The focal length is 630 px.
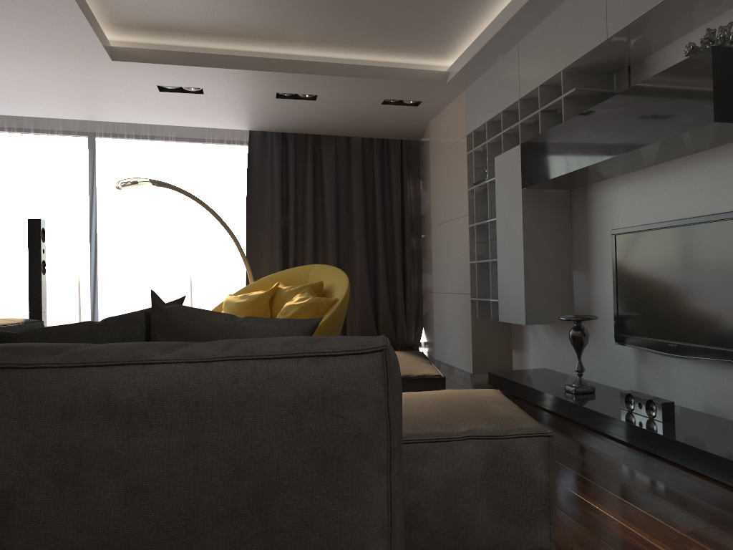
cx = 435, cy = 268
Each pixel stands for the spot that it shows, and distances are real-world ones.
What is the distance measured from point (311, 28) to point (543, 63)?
1740mm

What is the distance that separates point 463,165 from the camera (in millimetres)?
5639

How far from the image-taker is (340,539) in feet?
4.70

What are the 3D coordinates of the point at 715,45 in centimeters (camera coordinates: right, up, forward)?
(123, 98, 276)

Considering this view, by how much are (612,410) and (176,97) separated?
4.54m

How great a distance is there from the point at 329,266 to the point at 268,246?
63.1 inches

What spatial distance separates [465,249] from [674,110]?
9.66ft

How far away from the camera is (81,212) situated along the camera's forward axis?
6.64 meters

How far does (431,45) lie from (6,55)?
3076 mm

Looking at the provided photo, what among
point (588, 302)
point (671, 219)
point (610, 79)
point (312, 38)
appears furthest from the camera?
point (312, 38)

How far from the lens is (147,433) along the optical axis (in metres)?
1.38

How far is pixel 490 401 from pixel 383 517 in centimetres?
78

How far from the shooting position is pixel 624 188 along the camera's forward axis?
12.8ft

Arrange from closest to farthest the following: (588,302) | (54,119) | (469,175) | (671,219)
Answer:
(671,219), (588,302), (469,175), (54,119)

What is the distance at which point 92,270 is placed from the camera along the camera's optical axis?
262 inches

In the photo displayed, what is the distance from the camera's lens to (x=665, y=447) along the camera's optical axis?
2.80 meters

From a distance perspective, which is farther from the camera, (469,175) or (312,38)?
(469,175)

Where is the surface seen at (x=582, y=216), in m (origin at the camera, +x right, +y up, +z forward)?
(1.03, 0.36, 4.41)

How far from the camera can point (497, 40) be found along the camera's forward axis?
4.42 m

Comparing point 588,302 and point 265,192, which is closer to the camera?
point 588,302

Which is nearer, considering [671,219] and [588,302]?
[671,219]

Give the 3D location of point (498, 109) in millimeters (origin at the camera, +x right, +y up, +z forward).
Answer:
(484, 1225, 4836)

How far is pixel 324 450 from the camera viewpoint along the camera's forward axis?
1.43m
